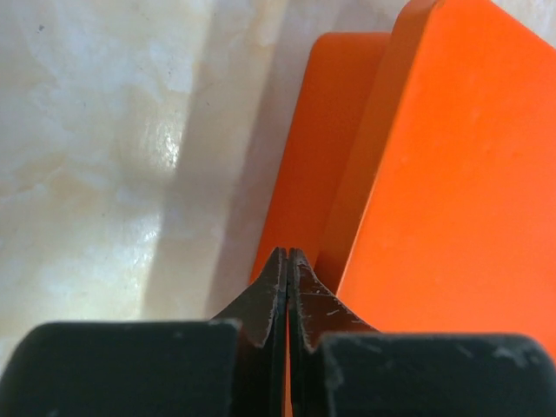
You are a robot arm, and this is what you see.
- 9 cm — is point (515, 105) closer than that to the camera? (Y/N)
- N
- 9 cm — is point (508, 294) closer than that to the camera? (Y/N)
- N
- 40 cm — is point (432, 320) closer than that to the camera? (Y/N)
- Y
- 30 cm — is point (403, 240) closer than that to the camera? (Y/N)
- Y
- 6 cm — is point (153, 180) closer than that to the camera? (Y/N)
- N
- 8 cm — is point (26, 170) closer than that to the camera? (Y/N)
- N
